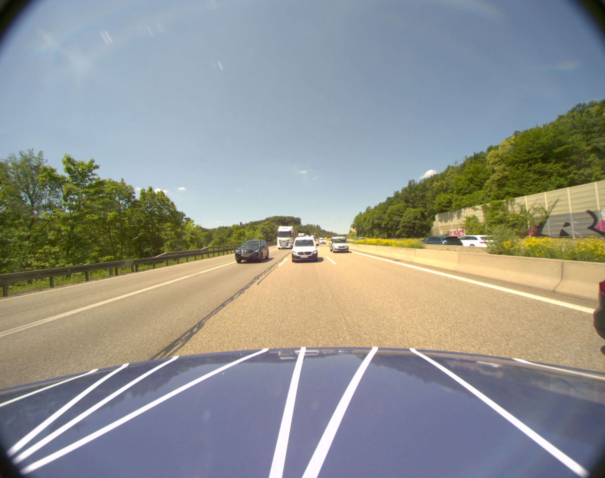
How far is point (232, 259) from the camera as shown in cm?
2014

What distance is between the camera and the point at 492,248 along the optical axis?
8.19 m

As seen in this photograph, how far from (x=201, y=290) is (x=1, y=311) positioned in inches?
193

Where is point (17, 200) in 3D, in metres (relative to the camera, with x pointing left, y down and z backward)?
(20.91, -2.97, -15.52)

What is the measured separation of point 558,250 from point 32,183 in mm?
26913

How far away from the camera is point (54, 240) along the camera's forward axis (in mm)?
13379

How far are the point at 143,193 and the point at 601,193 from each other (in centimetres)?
4405

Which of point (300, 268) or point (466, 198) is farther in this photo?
point (466, 198)

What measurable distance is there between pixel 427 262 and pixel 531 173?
27592mm

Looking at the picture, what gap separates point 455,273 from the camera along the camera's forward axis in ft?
28.5

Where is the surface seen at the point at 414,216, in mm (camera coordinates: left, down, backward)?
(-28772, -6374, -55075)

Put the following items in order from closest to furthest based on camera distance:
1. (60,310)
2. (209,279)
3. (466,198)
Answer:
(60,310) → (209,279) → (466,198)

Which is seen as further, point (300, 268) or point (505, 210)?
point (505, 210)

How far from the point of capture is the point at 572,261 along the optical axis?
2869mm

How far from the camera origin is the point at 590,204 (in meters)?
19.5

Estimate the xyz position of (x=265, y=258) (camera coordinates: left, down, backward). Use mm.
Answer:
(3248, 1462, -18080)

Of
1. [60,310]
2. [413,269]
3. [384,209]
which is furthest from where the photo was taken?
[384,209]

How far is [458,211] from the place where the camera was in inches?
1458

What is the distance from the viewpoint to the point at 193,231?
104 feet

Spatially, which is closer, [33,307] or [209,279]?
[33,307]

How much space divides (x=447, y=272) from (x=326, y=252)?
54.2 feet

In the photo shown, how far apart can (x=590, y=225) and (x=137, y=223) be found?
157 ft

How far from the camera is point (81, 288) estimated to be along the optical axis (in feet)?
28.1
